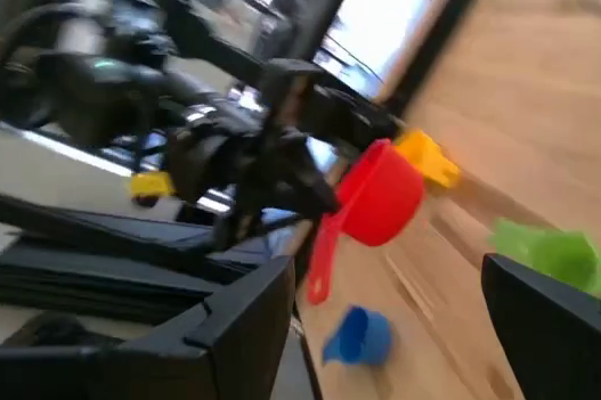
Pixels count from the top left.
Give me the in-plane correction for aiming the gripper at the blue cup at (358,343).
1.0 centimetres left and 29.5 centimetres down.
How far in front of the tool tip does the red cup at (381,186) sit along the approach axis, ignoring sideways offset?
About 16.4 centimetres.
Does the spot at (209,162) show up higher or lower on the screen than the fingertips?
Higher.
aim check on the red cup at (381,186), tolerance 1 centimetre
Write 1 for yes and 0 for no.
0
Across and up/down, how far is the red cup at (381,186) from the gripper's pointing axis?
0.7 centimetres right and 2.6 centimetres down.
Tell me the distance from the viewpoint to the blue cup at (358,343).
About 50.2 centimetres.
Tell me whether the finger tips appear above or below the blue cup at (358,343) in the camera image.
Above.
